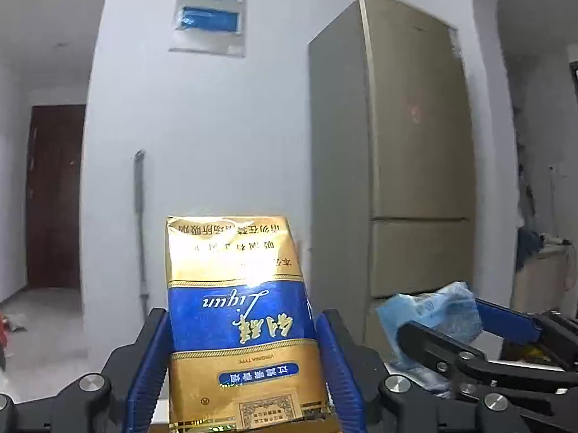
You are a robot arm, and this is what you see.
From the look of it, the packet is 0.107 m from the camera.
The packet measures 0.049 m across.
